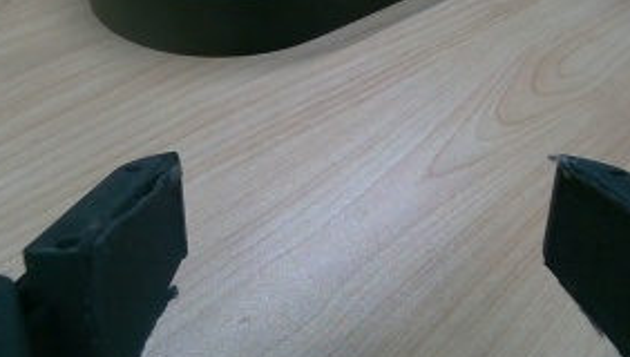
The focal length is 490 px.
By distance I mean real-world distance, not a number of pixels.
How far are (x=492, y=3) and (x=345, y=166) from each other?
6.13 inches

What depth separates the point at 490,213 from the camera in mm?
172

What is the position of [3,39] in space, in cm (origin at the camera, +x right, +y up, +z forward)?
(-15.2, 6.8, 23.3)

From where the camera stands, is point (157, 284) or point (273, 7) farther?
point (273, 7)

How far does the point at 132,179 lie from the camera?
3.29 inches

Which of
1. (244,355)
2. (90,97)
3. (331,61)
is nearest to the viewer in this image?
(244,355)

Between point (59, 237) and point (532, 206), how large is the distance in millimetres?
157

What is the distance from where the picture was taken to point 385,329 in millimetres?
144

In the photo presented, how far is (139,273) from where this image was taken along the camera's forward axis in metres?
0.078

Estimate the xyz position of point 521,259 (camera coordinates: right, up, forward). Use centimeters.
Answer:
(6.8, -2.7, 16.0)

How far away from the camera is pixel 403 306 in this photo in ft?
0.488

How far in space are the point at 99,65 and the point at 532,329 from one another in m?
0.205

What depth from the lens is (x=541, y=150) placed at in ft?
0.635

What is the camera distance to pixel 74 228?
0.227 feet

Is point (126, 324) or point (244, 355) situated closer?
point (126, 324)

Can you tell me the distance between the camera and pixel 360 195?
17.7cm

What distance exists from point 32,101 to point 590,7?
0.293m

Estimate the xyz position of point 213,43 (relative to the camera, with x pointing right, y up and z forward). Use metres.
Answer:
(-0.047, 0.063, 0.223)

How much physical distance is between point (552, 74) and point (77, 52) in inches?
8.93

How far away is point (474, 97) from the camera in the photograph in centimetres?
21.4

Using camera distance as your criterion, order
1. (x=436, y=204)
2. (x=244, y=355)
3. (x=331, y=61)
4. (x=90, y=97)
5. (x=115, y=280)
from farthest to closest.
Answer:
(x=331, y=61) > (x=90, y=97) > (x=436, y=204) > (x=244, y=355) > (x=115, y=280)

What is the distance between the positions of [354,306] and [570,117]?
0.436 ft

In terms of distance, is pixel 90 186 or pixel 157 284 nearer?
pixel 157 284
